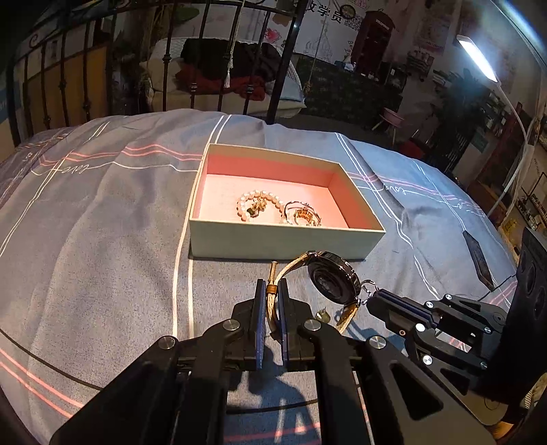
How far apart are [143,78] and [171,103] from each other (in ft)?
0.839

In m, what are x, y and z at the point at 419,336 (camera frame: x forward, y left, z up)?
(0.095, -0.091, -0.066)

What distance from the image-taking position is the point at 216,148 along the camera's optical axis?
0.260 metres

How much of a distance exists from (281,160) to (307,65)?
226.4 centimetres

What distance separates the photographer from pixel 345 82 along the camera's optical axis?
1.990 metres

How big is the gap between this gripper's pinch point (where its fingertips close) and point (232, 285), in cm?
5.9

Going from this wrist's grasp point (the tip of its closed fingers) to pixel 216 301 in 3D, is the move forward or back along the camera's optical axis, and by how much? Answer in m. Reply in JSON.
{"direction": "forward", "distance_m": 0.032}

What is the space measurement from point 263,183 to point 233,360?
0.261m

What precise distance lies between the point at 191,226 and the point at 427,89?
349.0 centimetres

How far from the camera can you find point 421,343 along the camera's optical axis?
0.299ft

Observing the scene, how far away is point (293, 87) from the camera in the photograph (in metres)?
1.262

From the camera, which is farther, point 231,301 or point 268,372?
point 231,301

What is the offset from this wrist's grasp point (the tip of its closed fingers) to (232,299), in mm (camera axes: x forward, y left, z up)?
(37, 34, -22)

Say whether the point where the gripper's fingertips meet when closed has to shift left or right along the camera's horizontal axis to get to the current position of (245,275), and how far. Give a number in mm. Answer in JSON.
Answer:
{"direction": "left", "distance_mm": 25}

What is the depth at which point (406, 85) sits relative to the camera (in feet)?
7.157

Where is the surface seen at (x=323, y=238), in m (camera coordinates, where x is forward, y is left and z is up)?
(0.194, -0.047, -0.007)

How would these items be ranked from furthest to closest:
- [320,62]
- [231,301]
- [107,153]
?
[320,62] > [107,153] > [231,301]

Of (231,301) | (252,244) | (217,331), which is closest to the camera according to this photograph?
(217,331)

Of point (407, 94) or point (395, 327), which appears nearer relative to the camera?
point (395, 327)

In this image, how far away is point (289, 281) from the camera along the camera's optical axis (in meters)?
0.194

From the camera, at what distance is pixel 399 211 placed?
1.061 ft

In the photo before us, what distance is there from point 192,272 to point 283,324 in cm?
12.1

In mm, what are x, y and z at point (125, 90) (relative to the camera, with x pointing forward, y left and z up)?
(1266, 1389, 1312)

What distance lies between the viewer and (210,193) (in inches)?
10.14

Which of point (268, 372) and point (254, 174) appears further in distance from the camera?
point (254, 174)

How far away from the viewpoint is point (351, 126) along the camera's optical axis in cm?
238.1

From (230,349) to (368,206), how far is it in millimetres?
225
